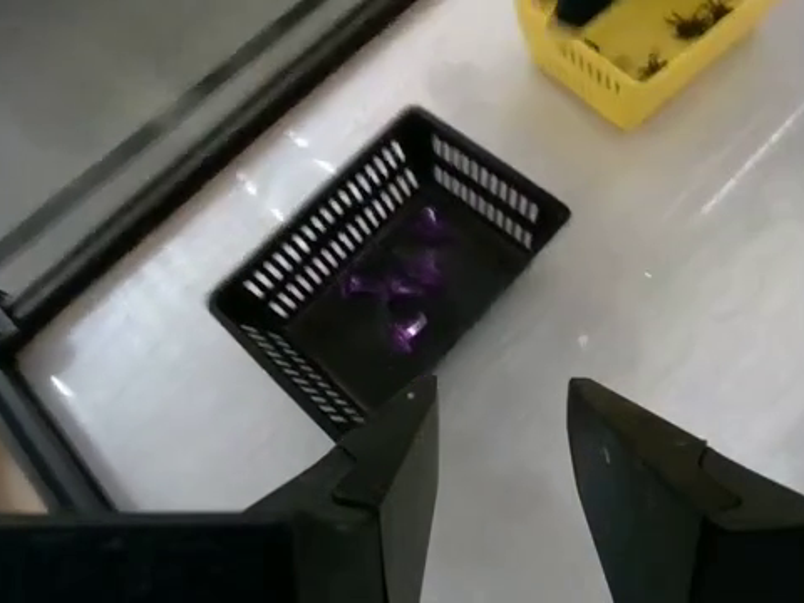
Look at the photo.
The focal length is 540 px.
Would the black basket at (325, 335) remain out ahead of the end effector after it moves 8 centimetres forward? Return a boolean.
true
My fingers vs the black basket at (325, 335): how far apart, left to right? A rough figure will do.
left 3 inches
